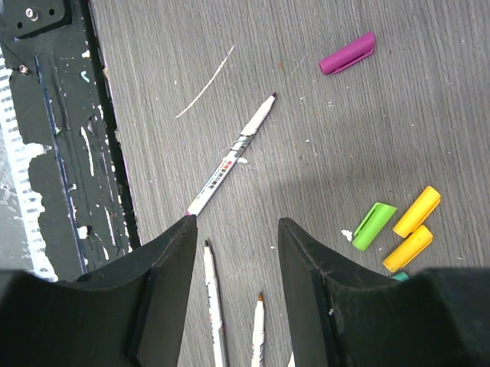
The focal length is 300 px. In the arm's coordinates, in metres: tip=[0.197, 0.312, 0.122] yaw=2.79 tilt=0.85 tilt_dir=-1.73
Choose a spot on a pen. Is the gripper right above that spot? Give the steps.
Pen: at (247, 134)
Going straight down, the gripper lands at: (266, 202)
Offset right in the image: about -0.014 m
Offset up in the image: about 0.057 m
Image right, in the arm's axes = (cos(yaw), sin(yaw)) = (cos(2.79), sin(2.79)) = (-0.939, 0.344)
Image up, in the arm's axes = (-sin(yaw), cos(yaw)) = (-0.344, -0.939)
Move = offset right * image right + offset up * image up = -0.014 * (-0.939, 0.344) + 0.057 * (-0.344, -0.939) = (-0.006, -0.058) m
Goal = tip + move = (0.197, 0.312) + (-0.006, -0.058) = (0.191, 0.254) m
Distance to move = sqrt((-0.006)^2 + (-0.058)^2) = 0.058 m
Lined up (within 0.02 m)? 0.058 >= 0.02, so no
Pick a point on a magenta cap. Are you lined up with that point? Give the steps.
Magenta cap: at (361, 49)
Going straight down, the gripper lands at: (266, 202)
Offset right in the image: about 0.073 m
Offset up in the image: about 0.116 m
Image right, in the arm's axes = (cos(yaw), sin(yaw)) = (cos(2.79), sin(2.79)) = (-0.939, 0.344)
Image up, in the arm's axes = (-sin(yaw), cos(yaw)) = (-0.344, -0.939)
Move = offset right * image right + offset up * image up = 0.073 * (-0.939, 0.344) + 0.116 * (-0.344, -0.939) = (-0.108, -0.084) m
Goal = tip + move = (0.197, 0.312) + (-0.108, -0.084) = (0.089, 0.228) m
Distance to move = sqrt((-0.108)^2 + (-0.084)^2) = 0.137 m
Lined up (within 0.02 m)? 0.137 >= 0.02, so no
